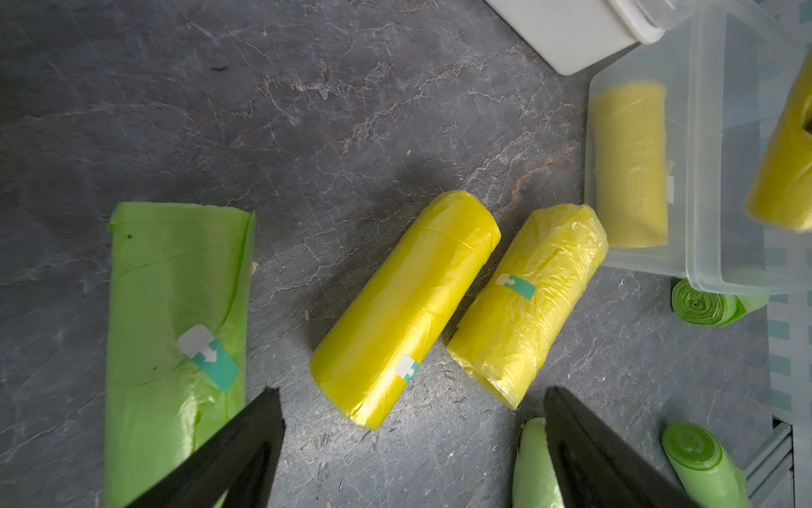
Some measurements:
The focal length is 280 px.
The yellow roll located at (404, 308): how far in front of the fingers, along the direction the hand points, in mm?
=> 59 mm.
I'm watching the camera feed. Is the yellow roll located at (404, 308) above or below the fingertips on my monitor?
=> Above.
